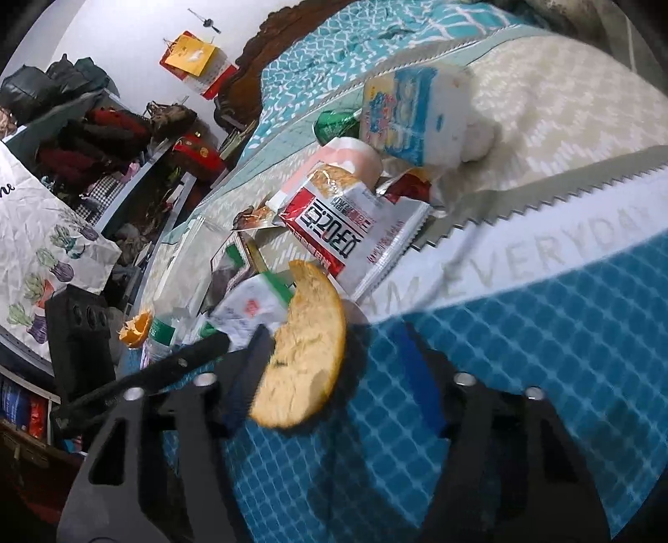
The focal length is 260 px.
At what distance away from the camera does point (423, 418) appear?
96 millimetres

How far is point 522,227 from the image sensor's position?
10.9 centimetres

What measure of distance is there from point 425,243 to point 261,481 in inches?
7.47

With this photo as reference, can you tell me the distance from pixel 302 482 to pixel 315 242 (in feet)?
0.481

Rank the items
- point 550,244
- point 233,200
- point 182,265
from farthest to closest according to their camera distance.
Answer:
1. point 233,200
2. point 182,265
3. point 550,244

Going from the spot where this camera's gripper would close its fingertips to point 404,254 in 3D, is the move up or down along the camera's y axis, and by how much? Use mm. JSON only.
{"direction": "up", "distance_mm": 45}

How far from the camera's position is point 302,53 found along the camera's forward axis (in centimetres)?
130.6

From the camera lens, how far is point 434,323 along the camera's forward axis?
0.388 feet

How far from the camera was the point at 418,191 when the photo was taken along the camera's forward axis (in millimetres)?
145

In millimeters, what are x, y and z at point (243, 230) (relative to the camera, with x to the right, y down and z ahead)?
(-107, -44, 291)

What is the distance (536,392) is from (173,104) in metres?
2.558

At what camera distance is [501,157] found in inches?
5.34

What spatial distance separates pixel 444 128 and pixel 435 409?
13.0 centimetres

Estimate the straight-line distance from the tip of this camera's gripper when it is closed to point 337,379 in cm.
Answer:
2.6

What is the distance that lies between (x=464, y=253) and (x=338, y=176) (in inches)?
3.49

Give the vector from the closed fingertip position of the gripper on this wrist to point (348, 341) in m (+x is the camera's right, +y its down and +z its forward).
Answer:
(0.008, 0.006, 0.015)

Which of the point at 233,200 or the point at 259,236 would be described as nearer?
the point at 259,236

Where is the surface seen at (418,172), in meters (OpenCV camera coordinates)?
(0.051, -0.057, 0.141)

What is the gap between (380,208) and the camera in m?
0.147

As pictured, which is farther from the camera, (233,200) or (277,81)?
(277,81)

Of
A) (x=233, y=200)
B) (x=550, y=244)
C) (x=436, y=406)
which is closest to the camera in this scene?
(x=436, y=406)

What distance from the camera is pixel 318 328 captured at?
5.58 inches

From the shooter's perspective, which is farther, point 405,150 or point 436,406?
point 405,150

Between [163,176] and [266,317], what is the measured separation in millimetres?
2052

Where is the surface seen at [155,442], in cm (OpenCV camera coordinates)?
(-5.6, 5.5, 5.2)

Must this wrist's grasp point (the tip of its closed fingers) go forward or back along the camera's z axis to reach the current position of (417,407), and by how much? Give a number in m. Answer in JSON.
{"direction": "back", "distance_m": 0.028}

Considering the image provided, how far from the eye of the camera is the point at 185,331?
29.2 cm
